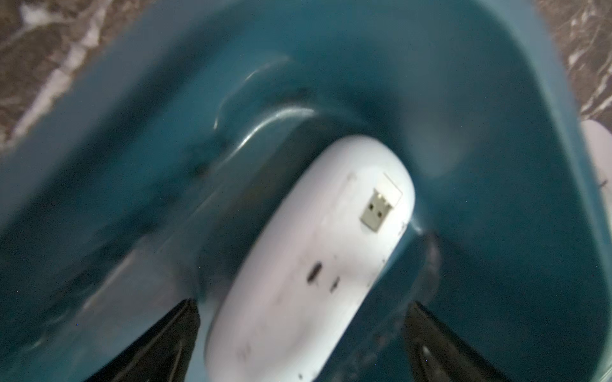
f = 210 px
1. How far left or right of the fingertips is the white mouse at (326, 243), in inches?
right 0.4in
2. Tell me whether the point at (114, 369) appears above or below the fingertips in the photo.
below
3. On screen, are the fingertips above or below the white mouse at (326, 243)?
below
